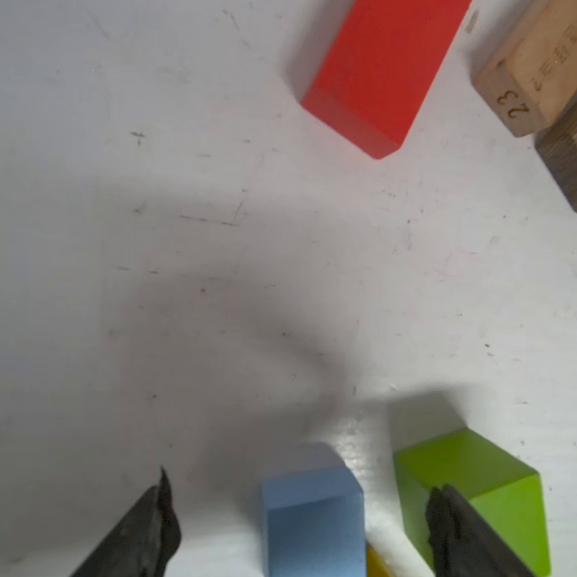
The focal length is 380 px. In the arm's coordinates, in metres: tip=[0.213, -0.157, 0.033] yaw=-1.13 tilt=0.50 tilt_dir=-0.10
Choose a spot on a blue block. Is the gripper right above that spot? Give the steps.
Blue block: at (313, 503)
Spot straight below the gripper: (277, 458)
Error right in the picture ~ 0.006 m
Error up in the picture ~ -0.006 m
Picture right, in the arm's axes = (cos(yaw), sin(yaw)) = (cos(-1.13), sin(-1.13)) = (0.427, -0.904)
Picture up, in the arm's axes = (-sin(yaw), cos(yaw)) = (0.904, 0.427)
Move = error right * picture right + error up * picture up = 0.006 * (0.427, -0.904) + (-0.006) * (0.904, 0.427) = (-0.003, -0.008) m
New position = tip + move = (0.213, -0.157) + (-0.003, -0.008) = (0.210, -0.165) m
Distance to move = sqrt((-0.003)**2 + (-0.008)**2) = 0.009 m
Lined up (within 0.02 m)? 0.009 < 0.02, so yes
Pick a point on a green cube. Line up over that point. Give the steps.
Green cube: at (456, 458)
Spot straight below the gripper: (277, 458)
Error right in the picture ~ 0.053 m
Error up in the picture ~ -0.001 m
Picture right, in the arm's axes = (cos(yaw), sin(yaw)) = (cos(-1.13), sin(-1.13)) = (0.427, -0.904)
Picture up, in the arm's axes = (-sin(yaw), cos(yaw)) = (0.904, 0.427)
Move = error right * picture right + error up * picture up = 0.053 * (0.427, -0.904) + (-0.001) * (0.904, 0.427) = (0.022, -0.048) m
New position = tip + move = (0.213, -0.157) + (0.022, -0.048) = (0.235, -0.205) m
Distance to move = sqrt(0.022**2 + (-0.048)**2) = 0.053 m
Lined up to begin with (within 0.02 m)? 0.053 >= 0.02, so no
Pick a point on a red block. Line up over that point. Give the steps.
Red block: at (365, 94)
Spot straight below the gripper: (277, 458)
Error right in the picture ~ 0.021 m
Error up in the picture ~ 0.098 m
Picture right, in the arm's axes = (cos(yaw), sin(yaw)) = (cos(-1.13), sin(-1.13)) = (0.427, -0.904)
Picture up, in the arm's axes = (-sin(yaw), cos(yaw)) = (0.904, 0.427)
Move = error right * picture right + error up * picture up = 0.021 * (0.427, -0.904) + 0.098 * (0.904, 0.427) = (0.098, 0.023) m
New position = tip + move = (0.213, -0.157) + (0.098, 0.023) = (0.311, -0.134) m
Distance to move = sqrt(0.098**2 + 0.023**2) = 0.101 m
Lined up to begin with (within 0.02 m)? 0.101 >= 0.02, so no
